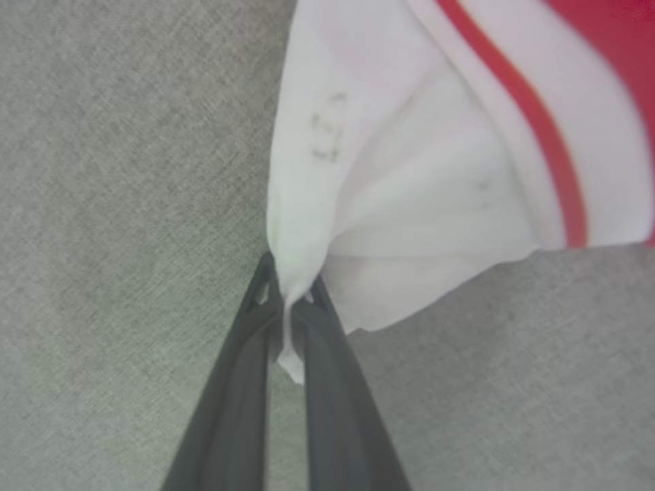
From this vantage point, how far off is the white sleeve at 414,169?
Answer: 8.2 cm.
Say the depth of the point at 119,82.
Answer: 9.3 cm.
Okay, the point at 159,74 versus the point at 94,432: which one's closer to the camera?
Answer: The point at 159,74.
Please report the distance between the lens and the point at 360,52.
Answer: 7.7 cm.
